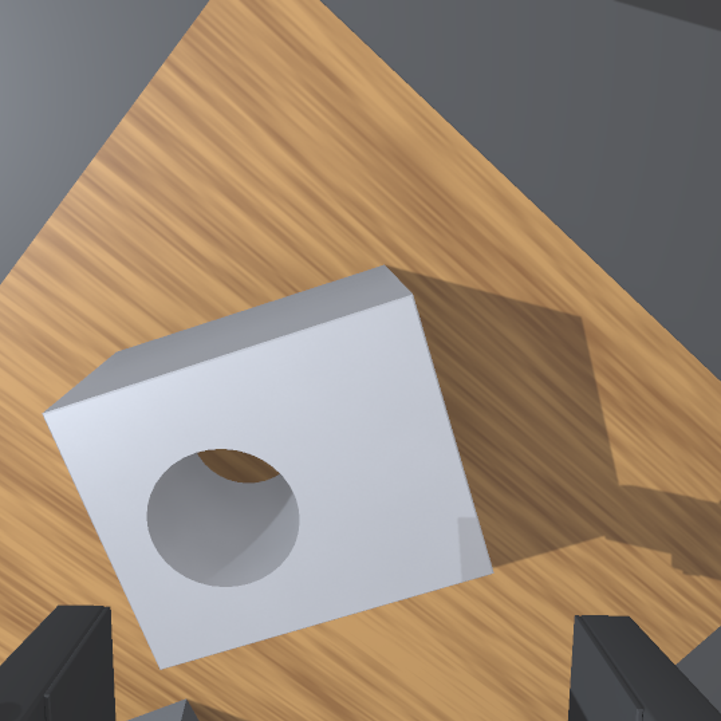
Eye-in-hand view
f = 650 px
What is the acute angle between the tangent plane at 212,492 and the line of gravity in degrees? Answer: 0
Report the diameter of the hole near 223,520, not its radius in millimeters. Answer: 43
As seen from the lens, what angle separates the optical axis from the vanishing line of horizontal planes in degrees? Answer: 75
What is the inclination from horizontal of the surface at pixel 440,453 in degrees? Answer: 0
